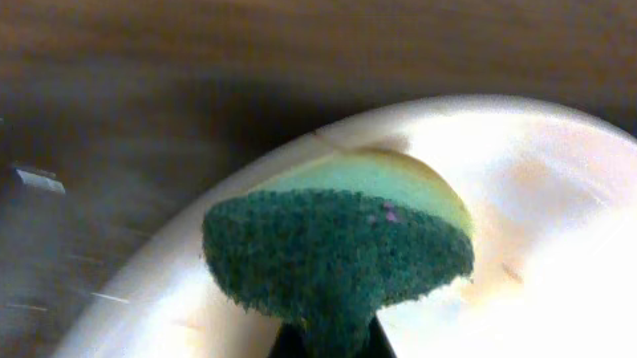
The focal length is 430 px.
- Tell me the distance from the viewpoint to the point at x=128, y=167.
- 0.092 meters.
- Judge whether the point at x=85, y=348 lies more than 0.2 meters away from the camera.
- No.
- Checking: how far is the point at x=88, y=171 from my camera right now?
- 0.090 meters.
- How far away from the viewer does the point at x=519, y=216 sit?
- 0.116 meters.
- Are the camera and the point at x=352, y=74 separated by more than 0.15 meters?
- No.
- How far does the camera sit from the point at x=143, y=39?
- 0.090 meters.
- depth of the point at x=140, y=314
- 0.097 meters.
